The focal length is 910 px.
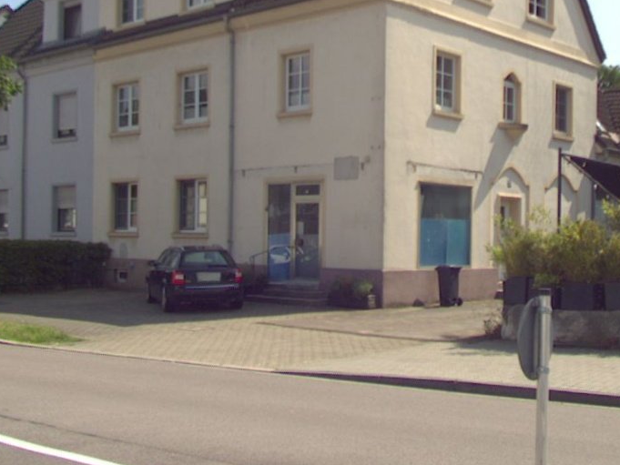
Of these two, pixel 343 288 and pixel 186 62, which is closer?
pixel 343 288

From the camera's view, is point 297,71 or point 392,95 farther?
point 297,71

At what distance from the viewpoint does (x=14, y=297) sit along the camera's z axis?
87.1ft

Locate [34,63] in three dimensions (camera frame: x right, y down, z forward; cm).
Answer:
(-913, -547, 3070)

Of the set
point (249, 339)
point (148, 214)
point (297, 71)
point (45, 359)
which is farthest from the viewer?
point (148, 214)

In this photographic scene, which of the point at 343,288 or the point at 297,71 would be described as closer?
the point at 343,288

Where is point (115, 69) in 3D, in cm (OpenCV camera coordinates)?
(-593, -486, 2813)

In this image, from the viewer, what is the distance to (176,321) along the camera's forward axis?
62.2 ft

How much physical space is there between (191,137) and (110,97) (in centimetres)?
429

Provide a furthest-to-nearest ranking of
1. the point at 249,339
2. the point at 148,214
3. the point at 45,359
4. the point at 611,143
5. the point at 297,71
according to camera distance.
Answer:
the point at 611,143
the point at 148,214
the point at 297,71
the point at 249,339
the point at 45,359

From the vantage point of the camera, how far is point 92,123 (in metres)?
28.9

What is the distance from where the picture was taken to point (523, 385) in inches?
393

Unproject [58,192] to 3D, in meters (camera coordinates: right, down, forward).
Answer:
(-8.27, -1.28, 30.53)

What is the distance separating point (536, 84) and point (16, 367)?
1778 centimetres

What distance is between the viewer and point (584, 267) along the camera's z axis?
1343cm

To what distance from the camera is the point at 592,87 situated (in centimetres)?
2790

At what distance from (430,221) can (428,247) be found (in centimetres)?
371

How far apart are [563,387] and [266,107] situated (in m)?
14.8

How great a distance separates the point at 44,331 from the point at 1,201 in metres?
18.7

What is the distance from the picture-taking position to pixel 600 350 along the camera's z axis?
1304 cm

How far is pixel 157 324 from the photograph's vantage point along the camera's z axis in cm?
1837

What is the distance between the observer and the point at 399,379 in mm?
10586

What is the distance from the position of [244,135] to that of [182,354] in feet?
35.2
